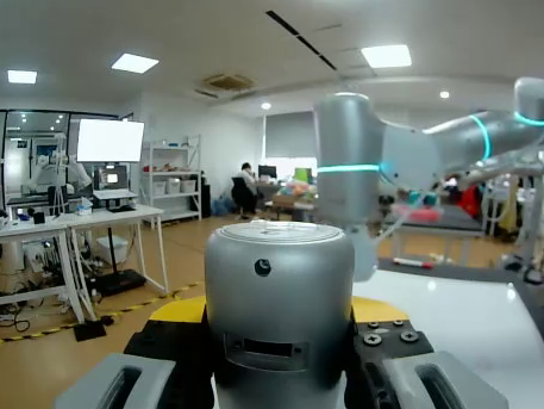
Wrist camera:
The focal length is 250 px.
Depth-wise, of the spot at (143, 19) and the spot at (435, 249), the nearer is the spot at (143, 19).
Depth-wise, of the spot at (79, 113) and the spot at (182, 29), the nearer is the spot at (182, 29).
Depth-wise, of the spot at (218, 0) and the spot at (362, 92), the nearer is the spot at (218, 0).
